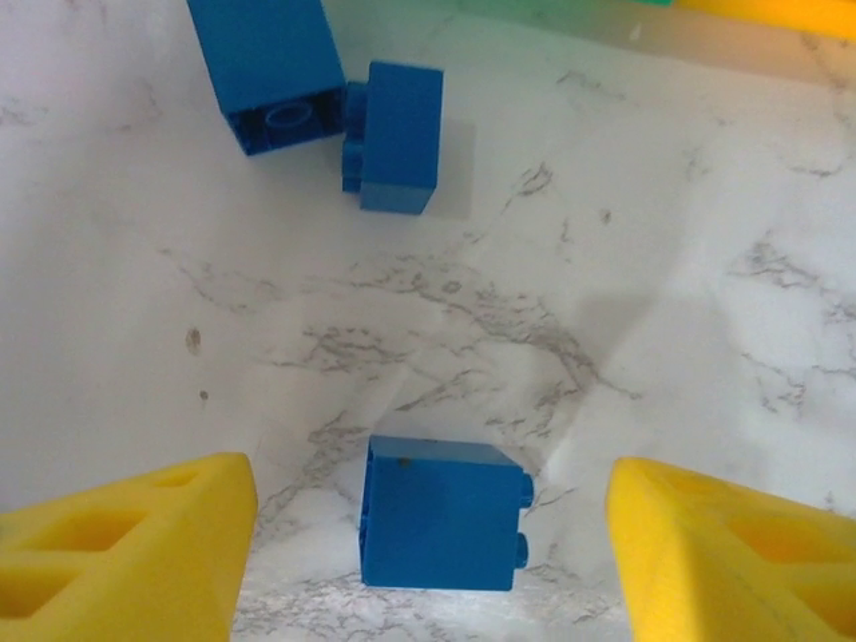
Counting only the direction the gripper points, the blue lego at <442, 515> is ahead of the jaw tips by 0.021 metres.
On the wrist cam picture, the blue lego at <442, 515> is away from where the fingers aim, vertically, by 0.034 metres down.
